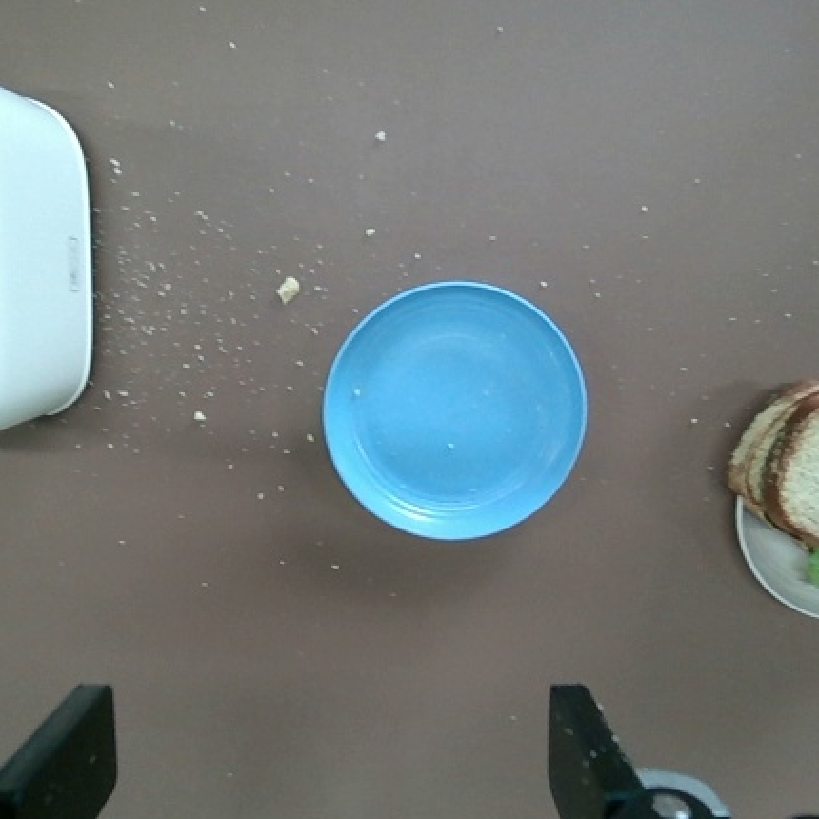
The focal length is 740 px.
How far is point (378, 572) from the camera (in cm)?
60.6
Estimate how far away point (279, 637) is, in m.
0.618
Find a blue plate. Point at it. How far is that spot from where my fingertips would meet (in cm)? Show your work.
Where the fingertips would meet: pixel (335, 701), depth ≈ 16.4 cm
Blue plate: pixel (454, 393), depth ≈ 57.0 cm
Forward = object depth - fingertip depth = 57.0 - 16.4 = 40.6 cm
Right of the fingertips ≈ 6.6 cm
Down from the fingertips ≈ -8.4 cm
Distance = √(forward² + right² + down²) = √(40.6² + 6.6² + (-8.4)²) = 42.0 cm
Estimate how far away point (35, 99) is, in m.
0.534
